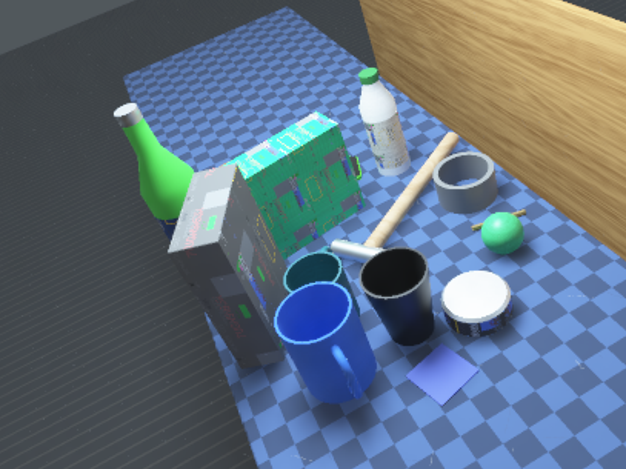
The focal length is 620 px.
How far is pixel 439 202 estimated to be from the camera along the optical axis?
37.30 inches

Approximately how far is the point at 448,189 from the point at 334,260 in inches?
8.40

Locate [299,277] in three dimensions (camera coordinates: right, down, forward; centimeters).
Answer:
(-1.8, 5.7, 82.8)

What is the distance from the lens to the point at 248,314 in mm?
758

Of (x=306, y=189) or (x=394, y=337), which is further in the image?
(x=306, y=189)

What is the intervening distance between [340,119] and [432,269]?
49.0 cm

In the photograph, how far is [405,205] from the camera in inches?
36.93

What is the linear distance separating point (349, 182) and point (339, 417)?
379 millimetres

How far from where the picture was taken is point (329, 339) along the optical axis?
0.669 m

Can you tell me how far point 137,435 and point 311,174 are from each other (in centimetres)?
103.8

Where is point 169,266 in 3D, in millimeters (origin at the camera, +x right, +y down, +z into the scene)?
(-475, 107, 2143)

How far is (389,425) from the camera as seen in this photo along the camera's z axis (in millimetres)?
693

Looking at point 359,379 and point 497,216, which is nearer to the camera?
point 359,379

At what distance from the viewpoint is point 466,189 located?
0.881 m

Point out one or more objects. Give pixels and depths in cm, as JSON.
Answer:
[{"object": "cup", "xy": [396, 279], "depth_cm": 77.6}, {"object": "box", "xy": [302, 182], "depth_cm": 91.8}, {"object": "ball", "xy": [502, 232], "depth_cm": 79.0}]

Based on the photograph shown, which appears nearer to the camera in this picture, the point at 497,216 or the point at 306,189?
the point at 497,216

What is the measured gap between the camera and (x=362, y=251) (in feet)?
2.903

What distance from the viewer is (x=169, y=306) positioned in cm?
198.7
